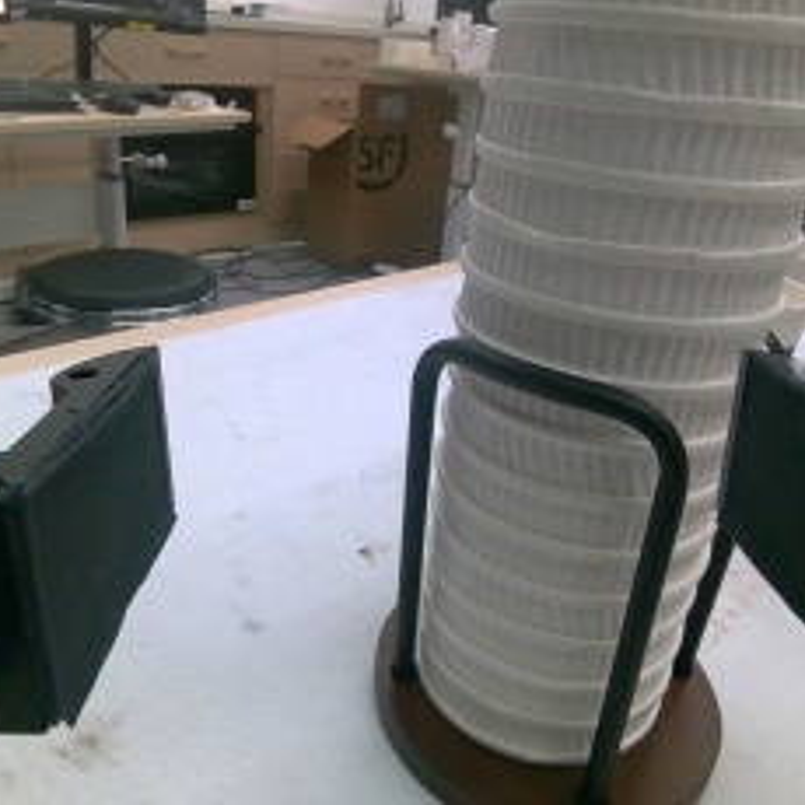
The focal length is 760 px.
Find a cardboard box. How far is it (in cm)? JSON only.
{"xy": [379, 155], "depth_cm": 266.7}
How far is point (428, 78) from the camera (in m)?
2.332
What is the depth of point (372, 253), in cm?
280.4
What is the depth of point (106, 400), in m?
0.082
